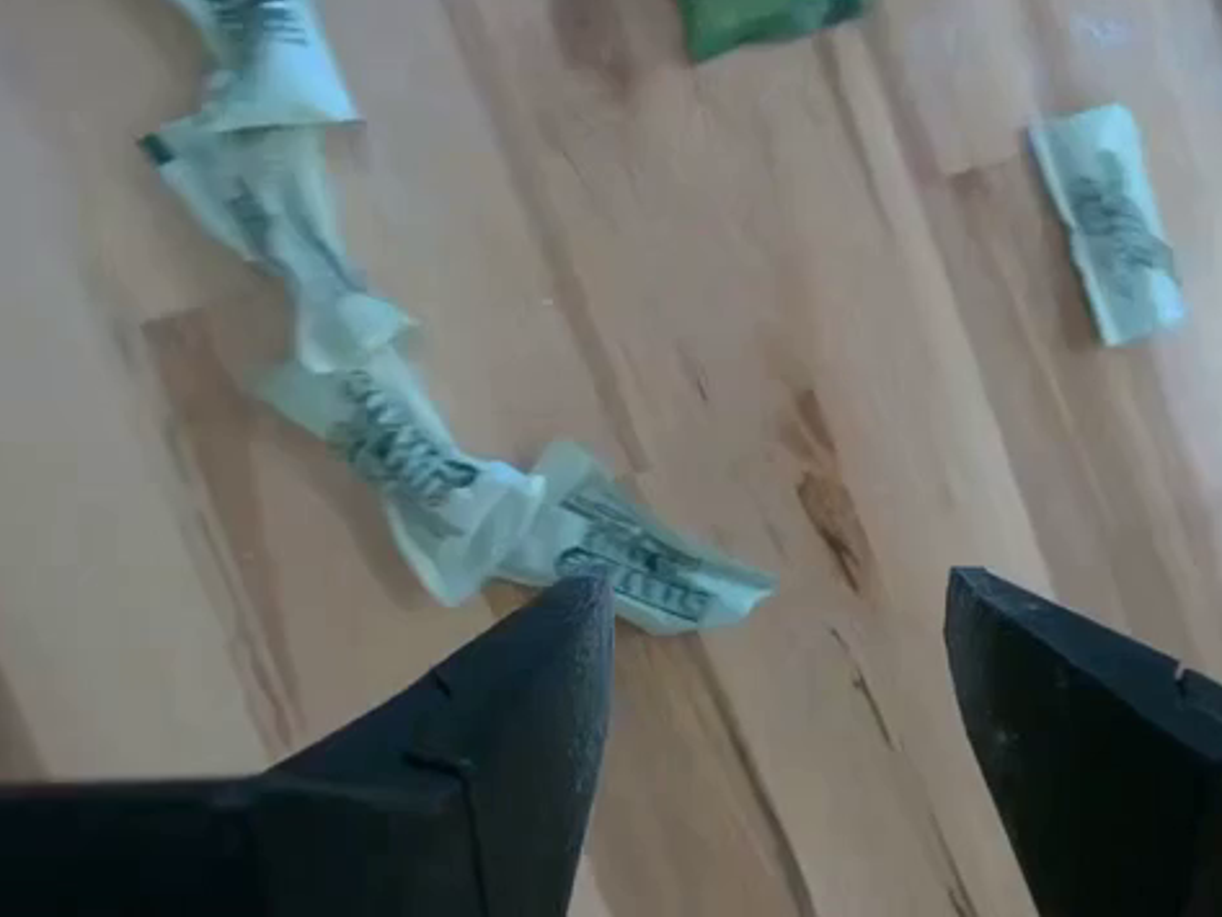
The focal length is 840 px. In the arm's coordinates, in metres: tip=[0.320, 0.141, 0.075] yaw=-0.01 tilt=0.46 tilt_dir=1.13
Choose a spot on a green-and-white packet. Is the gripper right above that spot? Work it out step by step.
Green-and-white packet: pixel (683, 585)
Where the gripper would land: (686, 558)
Error right in the image: about -0.001 m
Error up in the image: about -0.006 m
Image right, in the arm's axes = (cos(yaw), sin(yaw)) = (cos(-0.01), sin(-0.01)) = (1.000, -0.010)
Image up, in the arm's axes = (-sin(yaw), cos(yaw)) = (0.010, 1.000)
Move = error right * image right + error up * image up = -0.001 * (1.000, -0.010) + (-0.006) * (0.010, 1.000) = (-0.001, -0.006) m
Target = tip + move = (0.320, 0.141) + (-0.001, -0.006) = (0.319, 0.135) m
Distance to move = sqrt((-0.001)^2 + (-0.006)^2) = 0.006 m
Lined up (within 0.02 m)? 0.006 < 0.02, so yes
